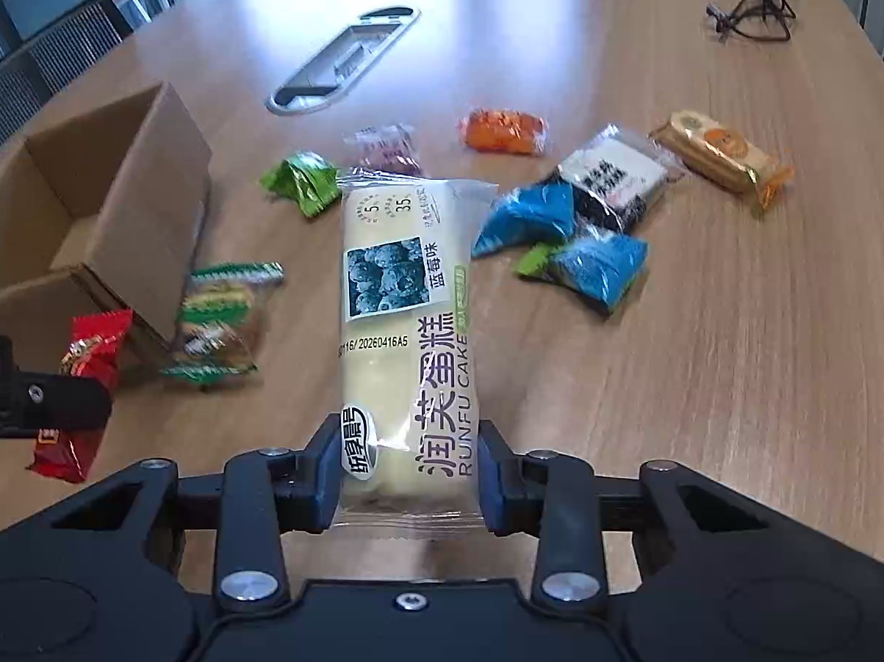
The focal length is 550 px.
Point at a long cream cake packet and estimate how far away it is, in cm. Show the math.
Location: (403, 355)
Opposite edges: (340, 345), (472, 351)
Span in the image = √((472 - 340)² + (351 - 345)²) = 132 px
Physical span ≈ 3.5 cm
Depth = focal length × physical span / span in the image = 550 × 3.5 / 132 = 14.6 cm
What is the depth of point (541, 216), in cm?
30.3
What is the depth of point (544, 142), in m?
0.383
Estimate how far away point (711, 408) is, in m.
0.232
